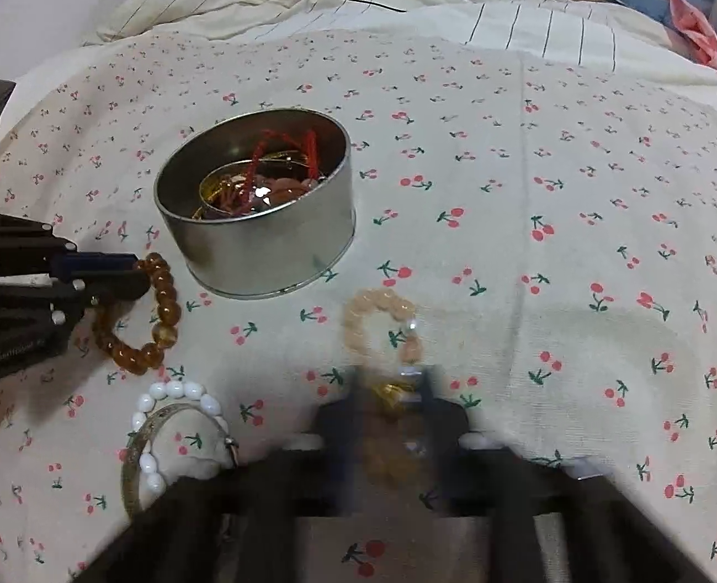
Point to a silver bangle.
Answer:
[138,458]

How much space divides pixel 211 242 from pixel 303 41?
42.0 cm

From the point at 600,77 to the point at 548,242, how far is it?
0.305 m

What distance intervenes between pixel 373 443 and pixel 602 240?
0.472 ft

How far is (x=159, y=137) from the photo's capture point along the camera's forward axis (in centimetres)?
25.0

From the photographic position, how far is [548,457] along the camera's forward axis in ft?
0.307

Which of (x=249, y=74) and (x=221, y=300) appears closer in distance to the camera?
(x=221, y=300)

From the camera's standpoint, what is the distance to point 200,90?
0.976 feet

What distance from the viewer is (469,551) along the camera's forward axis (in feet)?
0.265

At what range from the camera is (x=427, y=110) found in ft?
0.767

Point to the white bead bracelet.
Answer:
(176, 392)

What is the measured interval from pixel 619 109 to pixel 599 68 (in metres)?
0.198

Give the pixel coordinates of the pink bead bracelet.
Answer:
[375,306]

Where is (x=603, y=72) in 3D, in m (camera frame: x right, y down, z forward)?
(0.285, -0.269, 0.263)

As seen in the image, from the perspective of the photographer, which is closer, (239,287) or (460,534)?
(460,534)

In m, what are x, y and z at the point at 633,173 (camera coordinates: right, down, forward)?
(0.189, -0.084, 0.168)

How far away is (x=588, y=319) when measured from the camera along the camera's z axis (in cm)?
11.5

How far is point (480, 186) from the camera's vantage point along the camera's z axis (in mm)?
171

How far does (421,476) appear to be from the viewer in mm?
100

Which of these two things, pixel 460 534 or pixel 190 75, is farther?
pixel 190 75
